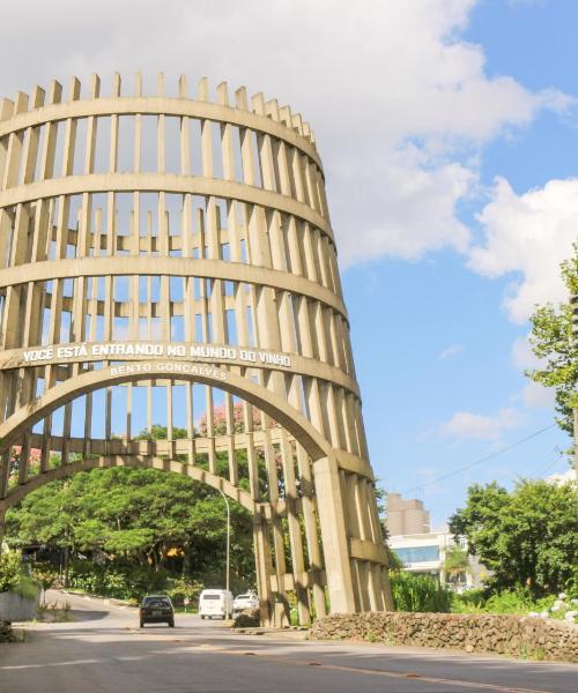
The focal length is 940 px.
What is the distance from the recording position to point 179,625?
2004 inches

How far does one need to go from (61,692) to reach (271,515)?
91.0 feet

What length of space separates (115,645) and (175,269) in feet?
39.5

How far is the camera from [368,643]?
25.6m

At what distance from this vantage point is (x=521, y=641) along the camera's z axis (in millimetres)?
19484

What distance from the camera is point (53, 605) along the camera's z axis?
6019 cm

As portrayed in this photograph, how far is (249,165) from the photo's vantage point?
1348 inches

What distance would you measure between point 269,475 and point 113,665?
66.4 ft

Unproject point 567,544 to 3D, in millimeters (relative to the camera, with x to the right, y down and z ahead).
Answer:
(13761, 9813, 46531)

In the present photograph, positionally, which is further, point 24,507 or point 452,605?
point 24,507

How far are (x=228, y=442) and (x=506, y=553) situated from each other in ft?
52.5

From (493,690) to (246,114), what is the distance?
89.6 ft

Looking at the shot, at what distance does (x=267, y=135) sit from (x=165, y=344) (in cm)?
970

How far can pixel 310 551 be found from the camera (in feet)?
116

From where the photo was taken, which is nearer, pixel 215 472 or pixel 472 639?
pixel 472 639

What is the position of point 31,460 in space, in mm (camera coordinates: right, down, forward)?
(-19409, 8592, 70938)

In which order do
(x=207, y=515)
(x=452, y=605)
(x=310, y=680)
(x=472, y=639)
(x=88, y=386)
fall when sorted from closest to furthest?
(x=310, y=680), (x=472, y=639), (x=88, y=386), (x=452, y=605), (x=207, y=515)

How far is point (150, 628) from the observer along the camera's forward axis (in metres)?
44.5

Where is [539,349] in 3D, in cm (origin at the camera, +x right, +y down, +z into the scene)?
(963, 11, 3616)

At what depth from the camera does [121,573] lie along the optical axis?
238 ft

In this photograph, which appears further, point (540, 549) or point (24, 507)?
point (24, 507)

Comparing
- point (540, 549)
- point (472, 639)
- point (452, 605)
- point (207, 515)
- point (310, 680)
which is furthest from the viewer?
point (207, 515)

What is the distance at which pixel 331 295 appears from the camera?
35.2m
